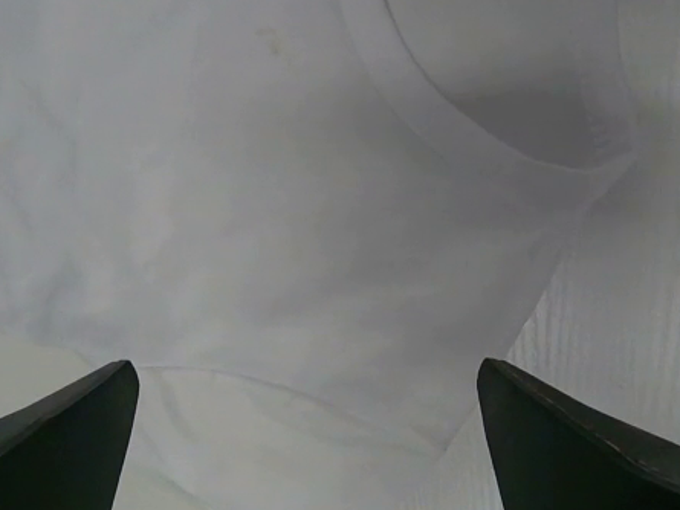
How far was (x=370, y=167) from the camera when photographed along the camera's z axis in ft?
0.742

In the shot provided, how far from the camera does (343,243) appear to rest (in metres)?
0.239

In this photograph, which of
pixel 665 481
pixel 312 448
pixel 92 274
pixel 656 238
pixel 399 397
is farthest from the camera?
pixel 92 274

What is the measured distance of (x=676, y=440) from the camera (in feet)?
0.690

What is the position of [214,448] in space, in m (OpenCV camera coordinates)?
(-0.065, 0.101, 0.300)

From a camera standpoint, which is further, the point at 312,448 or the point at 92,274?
the point at 92,274

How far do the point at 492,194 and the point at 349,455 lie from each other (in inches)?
5.30

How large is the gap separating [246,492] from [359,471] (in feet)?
0.233

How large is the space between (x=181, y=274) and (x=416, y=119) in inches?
5.17

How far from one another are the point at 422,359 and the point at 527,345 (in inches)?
1.63

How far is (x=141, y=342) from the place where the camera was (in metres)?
0.300

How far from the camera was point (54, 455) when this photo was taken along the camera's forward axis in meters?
0.099

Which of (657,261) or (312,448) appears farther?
(312,448)

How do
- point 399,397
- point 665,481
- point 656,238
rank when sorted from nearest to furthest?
point 665,481 < point 656,238 < point 399,397

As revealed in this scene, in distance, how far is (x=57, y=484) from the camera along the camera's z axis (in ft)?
0.327

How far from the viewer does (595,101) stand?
192 millimetres

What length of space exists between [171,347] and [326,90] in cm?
14.8

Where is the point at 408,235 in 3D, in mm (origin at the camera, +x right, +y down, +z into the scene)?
(26, -7, 227)

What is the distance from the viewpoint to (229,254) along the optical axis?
0.860 feet

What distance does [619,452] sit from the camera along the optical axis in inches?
3.46

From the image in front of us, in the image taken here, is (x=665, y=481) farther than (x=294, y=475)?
No

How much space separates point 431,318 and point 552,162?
0.072 meters

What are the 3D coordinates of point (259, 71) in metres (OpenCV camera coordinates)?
(-0.031, -0.070, 0.233)
